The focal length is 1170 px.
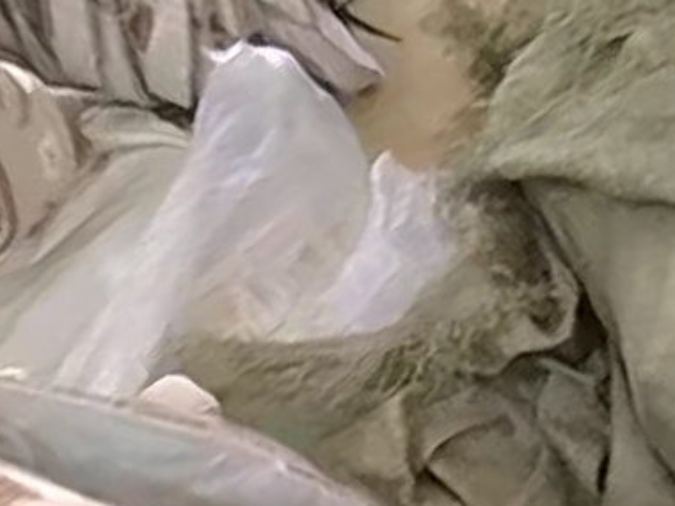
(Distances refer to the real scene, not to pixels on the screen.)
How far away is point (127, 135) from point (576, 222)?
0.417 m

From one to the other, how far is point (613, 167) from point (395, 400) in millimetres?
210

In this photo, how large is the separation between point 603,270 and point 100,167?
1.480ft

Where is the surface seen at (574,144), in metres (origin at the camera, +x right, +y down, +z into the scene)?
(0.158, -0.072, 0.780)

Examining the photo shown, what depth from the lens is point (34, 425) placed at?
1.302 ft

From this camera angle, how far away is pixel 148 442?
0.390m

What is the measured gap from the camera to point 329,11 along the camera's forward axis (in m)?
1.128

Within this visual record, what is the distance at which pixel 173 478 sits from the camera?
397 mm

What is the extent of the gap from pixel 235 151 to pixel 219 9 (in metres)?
0.202

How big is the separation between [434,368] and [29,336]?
0.353 meters

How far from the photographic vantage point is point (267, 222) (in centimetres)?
95.0

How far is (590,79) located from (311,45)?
26.1 cm

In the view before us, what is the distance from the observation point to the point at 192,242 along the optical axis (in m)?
0.887

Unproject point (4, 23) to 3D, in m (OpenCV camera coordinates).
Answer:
(-0.288, -0.198, 1.034)

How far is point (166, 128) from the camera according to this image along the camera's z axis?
104.1 cm

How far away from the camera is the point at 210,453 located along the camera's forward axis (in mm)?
388

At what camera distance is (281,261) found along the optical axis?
0.940 meters

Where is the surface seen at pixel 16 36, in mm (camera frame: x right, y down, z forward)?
(-278, -188, 1036)
